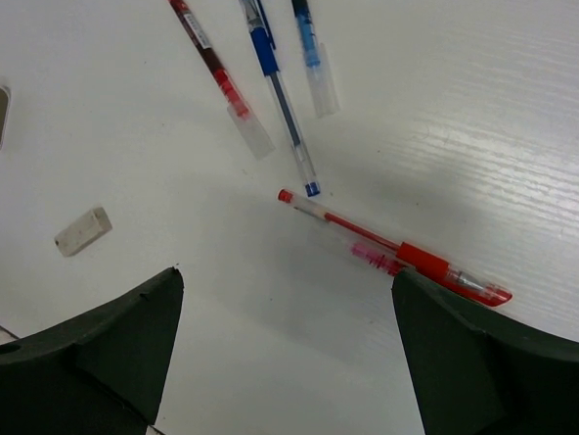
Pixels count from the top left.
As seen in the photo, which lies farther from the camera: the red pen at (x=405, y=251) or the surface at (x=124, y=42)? The surface at (x=124, y=42).
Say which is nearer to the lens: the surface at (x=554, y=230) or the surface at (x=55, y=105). The surface at (x=554, y=230).
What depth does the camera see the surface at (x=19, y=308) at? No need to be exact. Roughly 37 centimeters.
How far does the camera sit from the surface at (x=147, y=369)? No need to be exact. Roughly 11 centimeters.
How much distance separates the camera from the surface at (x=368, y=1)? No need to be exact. Roughly 23 centimeters.
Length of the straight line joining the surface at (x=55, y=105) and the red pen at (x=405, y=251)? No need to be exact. Roughly 31 centimeters.
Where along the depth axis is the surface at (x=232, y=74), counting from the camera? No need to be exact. Roughly 26 centimeters.
